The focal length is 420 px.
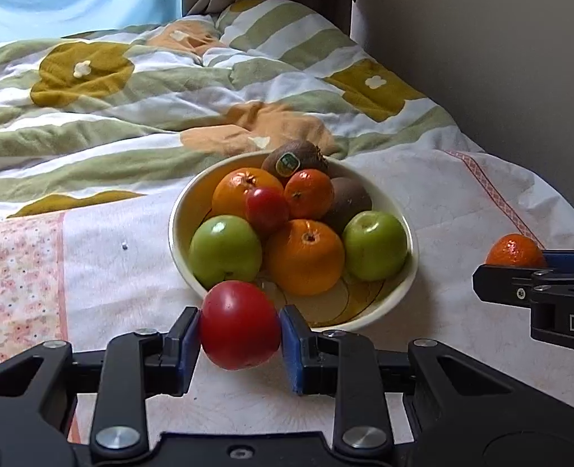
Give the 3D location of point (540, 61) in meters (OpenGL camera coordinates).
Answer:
(0.600, 0.387, -0.782)

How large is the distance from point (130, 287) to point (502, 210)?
0.393 meters

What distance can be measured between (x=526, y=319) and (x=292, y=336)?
304mm

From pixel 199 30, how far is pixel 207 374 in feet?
3.571

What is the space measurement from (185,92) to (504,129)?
78.1 cm

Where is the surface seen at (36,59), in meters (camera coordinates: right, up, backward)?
(-0.620, 0.439, -0.849)

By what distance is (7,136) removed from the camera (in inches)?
26.17

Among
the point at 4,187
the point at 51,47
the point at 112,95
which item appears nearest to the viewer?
the point at 4,187

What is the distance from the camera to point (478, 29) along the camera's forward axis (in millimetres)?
915

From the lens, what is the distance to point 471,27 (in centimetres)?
93.3

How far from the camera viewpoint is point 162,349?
106mm

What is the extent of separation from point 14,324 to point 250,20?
1067 mm

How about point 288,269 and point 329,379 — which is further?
point 288,269

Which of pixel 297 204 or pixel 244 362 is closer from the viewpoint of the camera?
pixel 244 362

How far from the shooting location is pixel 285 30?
1.049m

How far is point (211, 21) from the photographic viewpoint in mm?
1178

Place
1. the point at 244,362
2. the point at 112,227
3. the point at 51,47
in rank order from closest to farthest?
1. the point at 244,362
2. the point at 112,227
3. the point at 51,47

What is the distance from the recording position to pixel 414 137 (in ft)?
2.575

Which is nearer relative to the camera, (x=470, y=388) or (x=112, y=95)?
(x=470, y=388)

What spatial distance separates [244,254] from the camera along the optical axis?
0.285m

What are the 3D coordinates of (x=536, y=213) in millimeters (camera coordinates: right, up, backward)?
(292, 21, -425)

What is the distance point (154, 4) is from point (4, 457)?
155.0 cm

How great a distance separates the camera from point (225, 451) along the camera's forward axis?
0.060m
